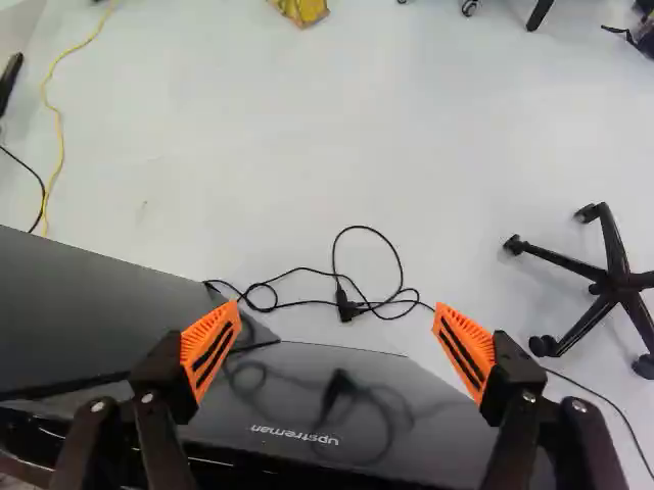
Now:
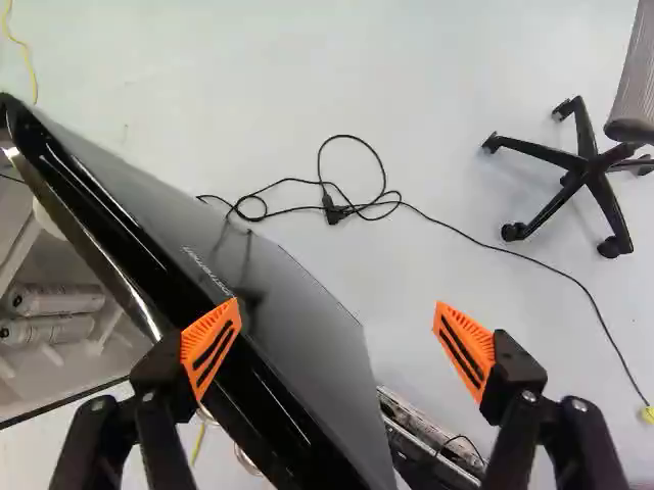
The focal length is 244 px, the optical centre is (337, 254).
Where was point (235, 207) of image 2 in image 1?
[244, 295]
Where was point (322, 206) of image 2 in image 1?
[335, 301]
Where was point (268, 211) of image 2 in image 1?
[278, 302]
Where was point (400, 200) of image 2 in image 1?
[417, 299]
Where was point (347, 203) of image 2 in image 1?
[362, 300]
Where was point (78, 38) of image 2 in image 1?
[110, 111]
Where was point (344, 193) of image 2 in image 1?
[359, 288]
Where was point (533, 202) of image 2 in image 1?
[562, 314]
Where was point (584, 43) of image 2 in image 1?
[603, 143]
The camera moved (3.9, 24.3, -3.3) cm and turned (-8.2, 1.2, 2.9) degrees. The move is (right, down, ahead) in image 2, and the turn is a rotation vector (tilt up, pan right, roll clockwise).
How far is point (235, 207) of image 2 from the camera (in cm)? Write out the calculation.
Match in image 1: (244, 295)
Lens distortion: small
With the camera's turn undone = (244, 295) rotated by (8.2, -1.2, -2.9) degrees = (241, 265)
Disparity in y = 265 − 207 = 58 px
Pixels from centre = 265 − 254 = 11 px
Depth = (focal length × move down − pixels from centre × move ahead) ÷ disparity = (244 × 24.3 − 11 × (-3.3)) ÷ 58 = (5929.2 − (-36.3)) ÷ 58 = 5965.5 ÷ 58 = 102.9 cm
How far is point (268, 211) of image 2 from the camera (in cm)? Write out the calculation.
Match in image 1: (278, 302)
Lens distortion: small
With the camera's turn undone = (278, 302) rotated by (8.2, -1.2, -2.9) degrees = (275, 270)
Disparity in y = 270 − 211 = 59 px
Pixels from centre = 270 − 254 = 16 px
Depth = (focal length × move down − pixels from centre × move ahead) ÷ disparity = (244 × 24.3 − 16 × (-3.3)) ÷ 59 = (5929.2 − (-52.8)) ÷ 59 = 5982 ÷ 59 = 101.4 cm
